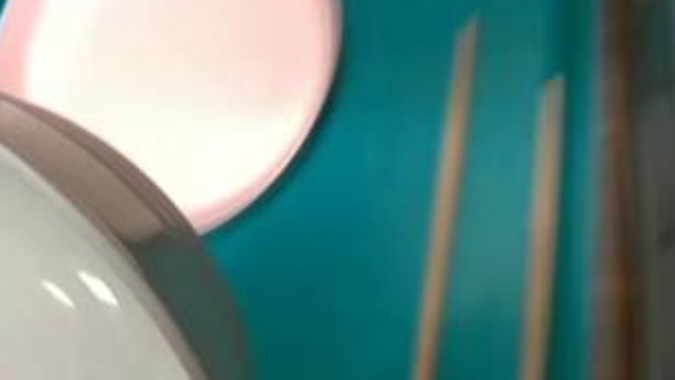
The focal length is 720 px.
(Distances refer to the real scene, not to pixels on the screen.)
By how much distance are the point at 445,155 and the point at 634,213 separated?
0.245ft

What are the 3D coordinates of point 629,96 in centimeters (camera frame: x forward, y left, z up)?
(29.2, -11.2, 3.6)

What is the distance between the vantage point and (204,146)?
33.8 cm

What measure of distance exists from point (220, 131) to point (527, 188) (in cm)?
14.0

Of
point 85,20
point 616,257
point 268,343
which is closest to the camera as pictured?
point 616,257

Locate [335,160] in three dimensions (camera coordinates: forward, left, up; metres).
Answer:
(0.323, 0.002, 0.013)

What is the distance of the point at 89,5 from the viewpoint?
1.206ft

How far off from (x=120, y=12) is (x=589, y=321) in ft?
0.864

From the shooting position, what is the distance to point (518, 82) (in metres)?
0.308

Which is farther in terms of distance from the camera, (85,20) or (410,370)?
(85,20)

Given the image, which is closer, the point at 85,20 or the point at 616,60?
the point at 616,60

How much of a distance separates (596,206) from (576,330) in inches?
1.89

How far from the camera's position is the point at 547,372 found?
28.5 centimetres

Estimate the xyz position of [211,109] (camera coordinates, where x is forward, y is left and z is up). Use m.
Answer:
(0.340, 0.061, 0.039)

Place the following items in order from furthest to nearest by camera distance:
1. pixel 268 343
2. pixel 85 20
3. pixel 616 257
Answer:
pixel 85 20, pixel 268 343, pixel 616 257

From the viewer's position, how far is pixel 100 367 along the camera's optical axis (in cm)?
10.9

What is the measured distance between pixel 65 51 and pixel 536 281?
0.258 meters

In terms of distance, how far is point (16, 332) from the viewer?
11.0 cm

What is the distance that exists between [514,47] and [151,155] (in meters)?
0.173

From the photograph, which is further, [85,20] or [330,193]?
[85,20]

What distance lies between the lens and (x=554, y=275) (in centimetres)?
29.1

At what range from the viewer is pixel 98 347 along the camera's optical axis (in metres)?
0.108

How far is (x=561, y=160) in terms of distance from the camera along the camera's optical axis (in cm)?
29.6
